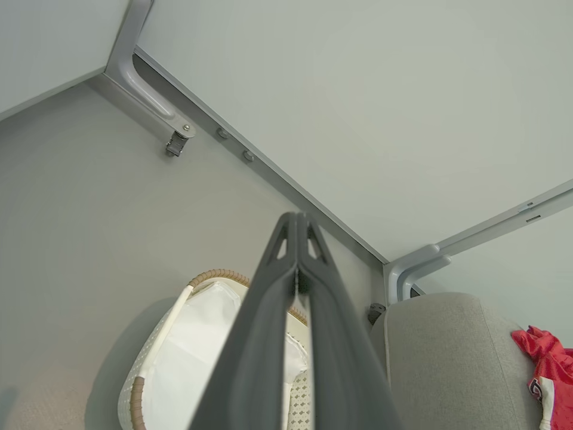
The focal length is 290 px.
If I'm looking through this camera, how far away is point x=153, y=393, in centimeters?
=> 36.1
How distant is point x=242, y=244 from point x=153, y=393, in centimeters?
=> 35.5
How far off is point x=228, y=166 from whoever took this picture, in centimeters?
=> 76.5
